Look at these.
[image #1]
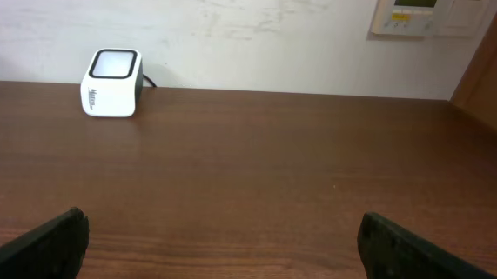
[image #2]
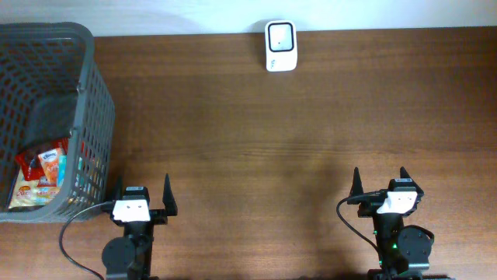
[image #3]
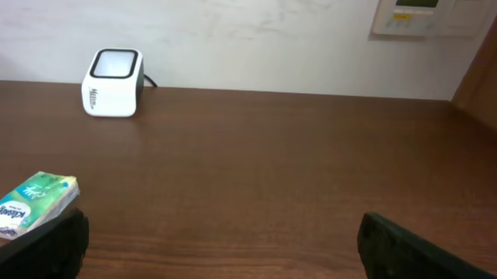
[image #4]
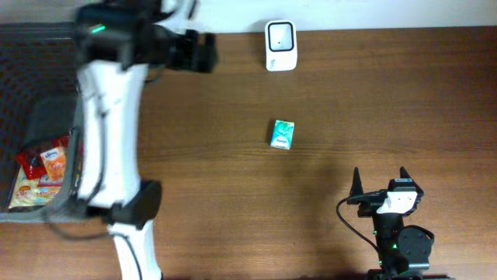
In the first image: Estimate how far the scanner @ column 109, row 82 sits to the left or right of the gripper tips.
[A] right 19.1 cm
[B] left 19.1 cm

B

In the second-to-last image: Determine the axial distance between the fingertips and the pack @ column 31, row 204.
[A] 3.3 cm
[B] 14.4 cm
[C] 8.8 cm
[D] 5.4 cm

B

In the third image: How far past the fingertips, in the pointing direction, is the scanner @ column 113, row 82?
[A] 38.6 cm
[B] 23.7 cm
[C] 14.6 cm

A

